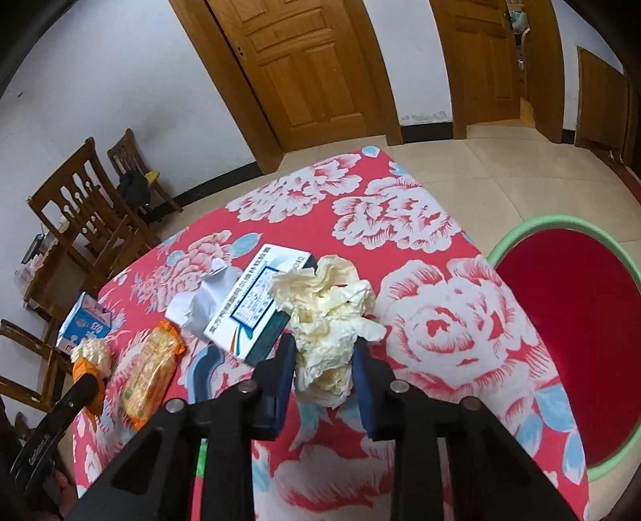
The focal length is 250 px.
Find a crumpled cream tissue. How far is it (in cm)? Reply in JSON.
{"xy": [329, 320], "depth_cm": 12.3}
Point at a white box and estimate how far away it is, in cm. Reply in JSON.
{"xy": [261, 304], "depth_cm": 16.3}
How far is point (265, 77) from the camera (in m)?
1.235
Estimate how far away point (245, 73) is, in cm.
119.9
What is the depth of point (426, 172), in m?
1.100
